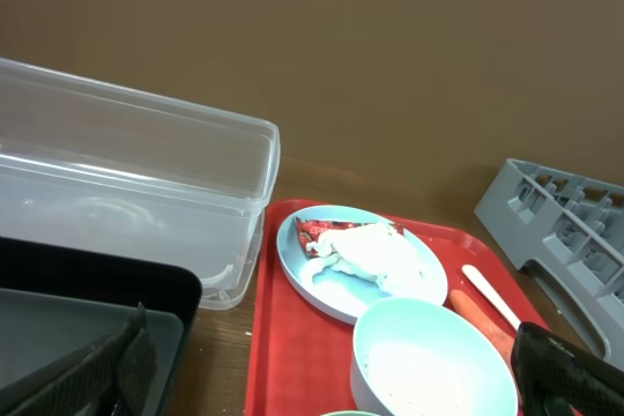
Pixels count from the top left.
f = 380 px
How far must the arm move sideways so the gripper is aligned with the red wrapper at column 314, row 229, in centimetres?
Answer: 2.1 centimetres to the left
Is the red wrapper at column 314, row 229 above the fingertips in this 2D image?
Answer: yes
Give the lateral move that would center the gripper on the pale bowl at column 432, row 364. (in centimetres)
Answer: 7.8 centimetres to the right
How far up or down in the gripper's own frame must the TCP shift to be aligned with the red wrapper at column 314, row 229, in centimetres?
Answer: 13.2 centimetres down
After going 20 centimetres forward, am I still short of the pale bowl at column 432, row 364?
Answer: no
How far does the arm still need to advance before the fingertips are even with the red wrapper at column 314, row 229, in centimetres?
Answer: ~29.5 centimetres
